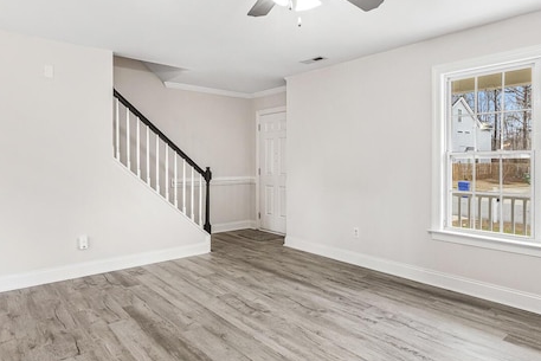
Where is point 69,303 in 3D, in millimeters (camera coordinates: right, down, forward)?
(-1807, 1113, 3334)

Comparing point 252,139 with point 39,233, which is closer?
point 39,233

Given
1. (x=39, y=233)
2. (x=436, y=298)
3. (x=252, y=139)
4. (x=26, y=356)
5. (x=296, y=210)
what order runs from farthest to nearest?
1. (x=252, y=139)
2. (x=296, y=210)
3. (x=39, y=233)
4. (x=436, y=298)
5. (x=26, y=356)

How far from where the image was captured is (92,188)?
4.17 m

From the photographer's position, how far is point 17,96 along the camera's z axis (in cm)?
375

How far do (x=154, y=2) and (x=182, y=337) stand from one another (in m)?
2.60

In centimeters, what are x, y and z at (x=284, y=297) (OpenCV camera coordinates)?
(14, 111, 338)

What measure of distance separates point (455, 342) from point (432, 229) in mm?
1360

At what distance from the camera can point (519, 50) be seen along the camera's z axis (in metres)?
2.97

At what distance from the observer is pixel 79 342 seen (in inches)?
103

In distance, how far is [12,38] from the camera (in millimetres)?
3732

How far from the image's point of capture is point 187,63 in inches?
184

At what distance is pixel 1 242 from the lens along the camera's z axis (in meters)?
3.68

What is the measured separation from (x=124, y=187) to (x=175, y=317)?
1.98 meters

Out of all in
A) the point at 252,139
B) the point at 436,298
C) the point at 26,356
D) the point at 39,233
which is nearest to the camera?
the point at 26,356

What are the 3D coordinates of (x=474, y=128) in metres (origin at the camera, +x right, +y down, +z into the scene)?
(2.03, -0.52, 3.43)

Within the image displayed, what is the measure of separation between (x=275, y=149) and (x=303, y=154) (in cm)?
136

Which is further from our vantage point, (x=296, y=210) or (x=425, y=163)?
(x=296, y=210)

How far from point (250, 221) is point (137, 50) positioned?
3.76 m

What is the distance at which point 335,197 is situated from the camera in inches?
183

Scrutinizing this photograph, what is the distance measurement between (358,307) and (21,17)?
3.92m

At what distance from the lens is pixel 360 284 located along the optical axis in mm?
3686

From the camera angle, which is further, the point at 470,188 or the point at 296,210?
the point at 296,210
